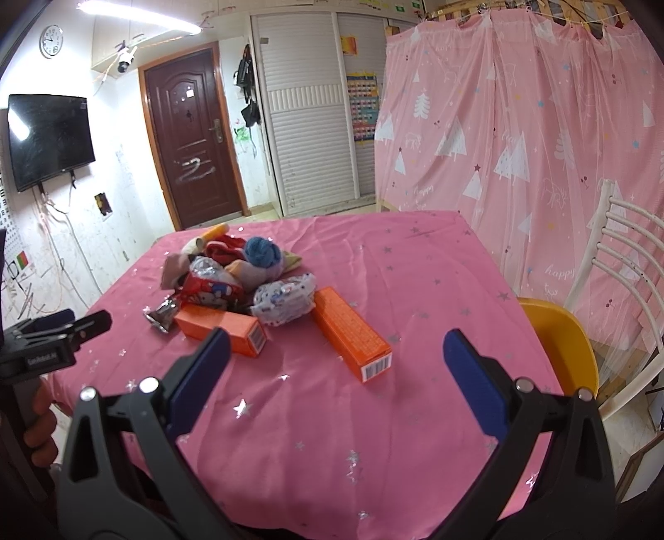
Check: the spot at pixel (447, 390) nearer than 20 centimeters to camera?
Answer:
yes
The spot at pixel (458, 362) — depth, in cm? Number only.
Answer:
9.1
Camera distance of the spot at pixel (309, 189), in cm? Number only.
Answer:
225.4
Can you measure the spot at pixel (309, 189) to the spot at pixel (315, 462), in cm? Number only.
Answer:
228.7
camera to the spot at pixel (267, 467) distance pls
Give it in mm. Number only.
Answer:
111
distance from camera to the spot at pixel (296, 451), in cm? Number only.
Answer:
12.1
